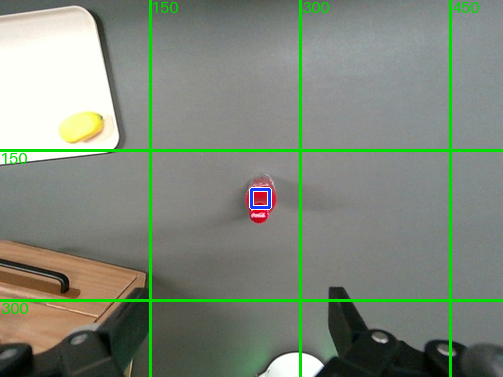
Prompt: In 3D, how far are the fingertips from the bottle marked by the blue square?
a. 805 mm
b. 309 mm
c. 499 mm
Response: b. 309 mm

